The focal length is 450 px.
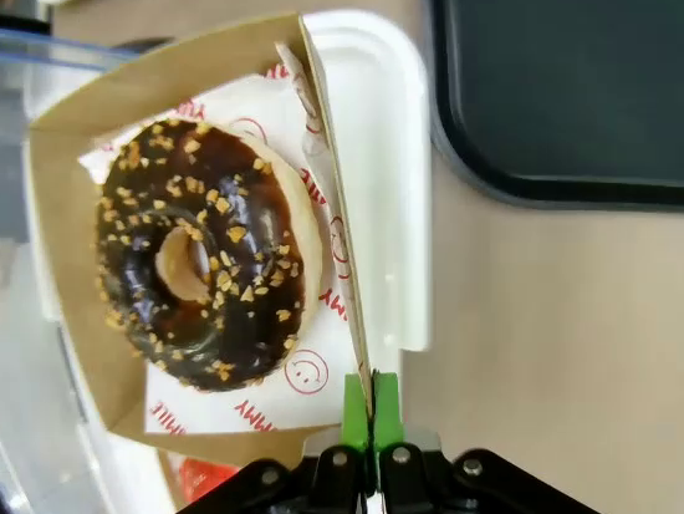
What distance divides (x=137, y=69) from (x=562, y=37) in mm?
208

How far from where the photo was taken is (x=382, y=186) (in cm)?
24.5

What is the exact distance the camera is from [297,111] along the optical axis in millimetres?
138

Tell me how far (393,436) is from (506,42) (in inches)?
8.09

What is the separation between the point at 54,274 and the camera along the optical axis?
15.9cm

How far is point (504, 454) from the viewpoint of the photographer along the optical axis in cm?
26.2

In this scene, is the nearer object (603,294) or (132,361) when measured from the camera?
(132,361)

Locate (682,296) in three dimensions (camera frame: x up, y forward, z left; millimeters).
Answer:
(-22, 212, -201)

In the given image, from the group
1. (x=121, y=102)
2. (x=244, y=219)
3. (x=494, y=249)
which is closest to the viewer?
(x=244, y=219)

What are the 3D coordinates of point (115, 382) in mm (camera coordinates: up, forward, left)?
(-57, 182, 103)

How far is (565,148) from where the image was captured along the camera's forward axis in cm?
21.7

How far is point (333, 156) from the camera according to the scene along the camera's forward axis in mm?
132

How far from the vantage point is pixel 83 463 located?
0.344 meters

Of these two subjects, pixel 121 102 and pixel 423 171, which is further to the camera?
pixel 423 171

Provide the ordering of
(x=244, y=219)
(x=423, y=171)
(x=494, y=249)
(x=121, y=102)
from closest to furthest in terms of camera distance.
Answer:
(x=244, y=219)
(x=121, y=102)
(x=423, y=171)
(x=494, y=249)

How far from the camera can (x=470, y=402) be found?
26.1cm

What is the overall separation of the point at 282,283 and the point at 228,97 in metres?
0.066

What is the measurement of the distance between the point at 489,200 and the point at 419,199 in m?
0.044

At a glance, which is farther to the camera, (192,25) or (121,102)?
(192,25)

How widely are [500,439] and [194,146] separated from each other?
0.814 ft

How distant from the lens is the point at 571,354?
0.238m

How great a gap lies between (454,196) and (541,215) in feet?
0.163

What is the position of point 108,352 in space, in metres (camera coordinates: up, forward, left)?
(-0.042, 0.180, 0.104)
